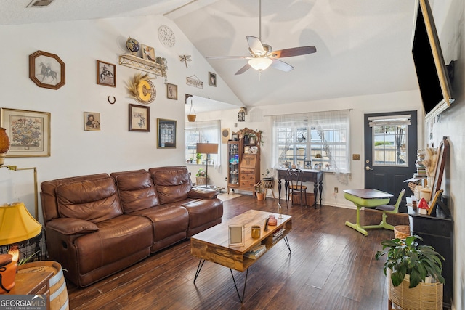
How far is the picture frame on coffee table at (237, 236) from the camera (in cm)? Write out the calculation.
Opposite edges: (236, 224), (236, 246)
Real size ≈ 19.7 cm
Size in the image = 246 − 224 = 22 px
Focal length ≈ 240 px
Distance = focal length × real size ÷ size in the image = 240 × 19.7 ÷ 22 = 214.9 cm
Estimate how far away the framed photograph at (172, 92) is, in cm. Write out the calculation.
Opposite edges: (171, 83), (171, 99)
Real size ≈ 29.1 cm
Size in the image = 99 − 83 = 16 px
Distance = focal length × real size ÷ size in the image = 240 × 29.1 ÷ 16 = 436.5 cm
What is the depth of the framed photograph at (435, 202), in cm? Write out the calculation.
Opposite edges: (441, 189), (429, 215)
Real size ≈ 24.2 cm
Size in the image = √((441 − 429)² + (215 − 189)²) = 29 px
Distance = focal length × real size ÷ size in the image = 240 × 24.2 ÷ 29 = 200.3 cm
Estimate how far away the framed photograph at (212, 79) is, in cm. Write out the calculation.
Opposite edges: (212, 72), (212, 86)
Real size ≈ 31.3 cm
Size in the image = 86 − 72 = 14 px
Distance = focal length × real size ÷ size in the image = 240 × 31.3 ÷ 14 = 536.6 cm
